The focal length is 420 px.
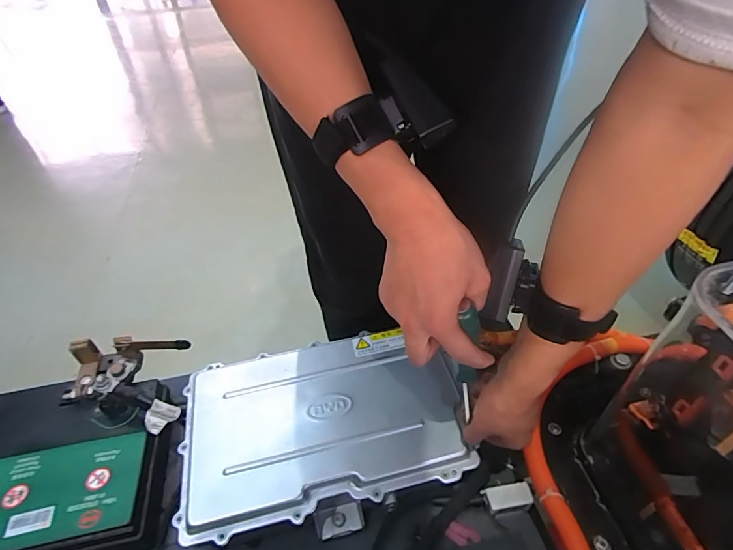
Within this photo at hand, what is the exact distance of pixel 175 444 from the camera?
547 mm

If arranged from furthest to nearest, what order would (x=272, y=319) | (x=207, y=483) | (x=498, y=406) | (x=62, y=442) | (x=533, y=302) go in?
1. (x=272, y=319)
2. (x=62, y=442)
3. (x=207, y=483)
4. (x=498, y=406)
5. (x=533, y=302)

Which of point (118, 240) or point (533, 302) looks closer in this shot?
point (533, 302)

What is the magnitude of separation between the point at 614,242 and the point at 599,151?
60mm

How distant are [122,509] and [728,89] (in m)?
0.591

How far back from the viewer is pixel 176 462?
530 mm

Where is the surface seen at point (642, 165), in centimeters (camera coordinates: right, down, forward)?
(16.4, -6.5, 24.8)

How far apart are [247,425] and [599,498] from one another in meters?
0.383

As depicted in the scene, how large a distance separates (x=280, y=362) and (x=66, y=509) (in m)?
0.261

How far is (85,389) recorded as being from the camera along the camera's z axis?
0.517 m

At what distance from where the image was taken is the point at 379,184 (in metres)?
0.308

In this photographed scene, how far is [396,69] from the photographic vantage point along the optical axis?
0.324m

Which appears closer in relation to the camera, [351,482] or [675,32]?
[675,32]

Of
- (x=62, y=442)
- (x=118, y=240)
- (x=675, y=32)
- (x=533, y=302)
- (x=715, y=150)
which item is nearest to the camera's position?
(x=675, y=32)

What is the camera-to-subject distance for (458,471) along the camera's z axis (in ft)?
1.456

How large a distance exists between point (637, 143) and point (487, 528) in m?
0.397

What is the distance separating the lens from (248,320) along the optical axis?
1.113 metres

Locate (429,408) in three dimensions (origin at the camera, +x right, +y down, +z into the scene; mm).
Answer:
(73, 155, 485)

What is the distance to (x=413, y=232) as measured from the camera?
312mm

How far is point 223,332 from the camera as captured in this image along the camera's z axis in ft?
3.651

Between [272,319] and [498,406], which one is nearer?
[498,406]

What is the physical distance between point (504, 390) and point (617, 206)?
7.26 inches

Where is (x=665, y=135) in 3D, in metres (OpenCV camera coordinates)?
(0.167, -0.078, 0.234)
